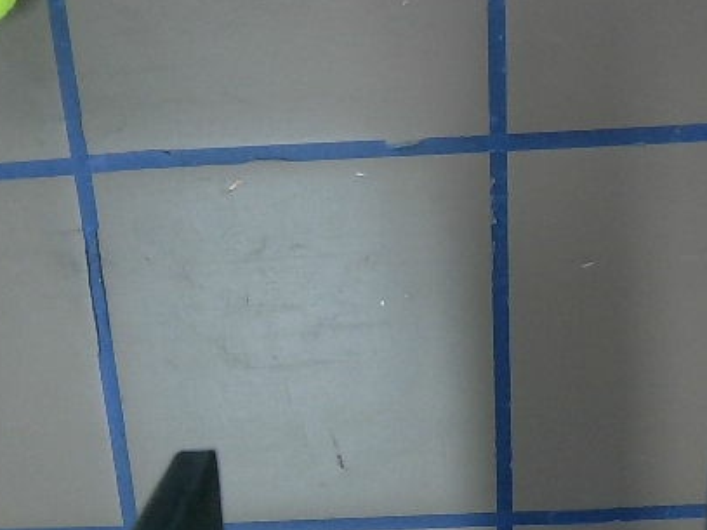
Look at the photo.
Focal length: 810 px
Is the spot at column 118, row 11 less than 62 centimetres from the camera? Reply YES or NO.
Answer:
YES
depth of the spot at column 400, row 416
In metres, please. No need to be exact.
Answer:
That's 0.50 metres.
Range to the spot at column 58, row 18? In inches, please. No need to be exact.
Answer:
Depth: 18 inches.
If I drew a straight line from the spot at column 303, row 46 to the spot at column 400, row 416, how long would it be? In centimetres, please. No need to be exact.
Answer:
About 23 centimetres apart.
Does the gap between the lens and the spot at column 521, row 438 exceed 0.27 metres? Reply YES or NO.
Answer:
YES
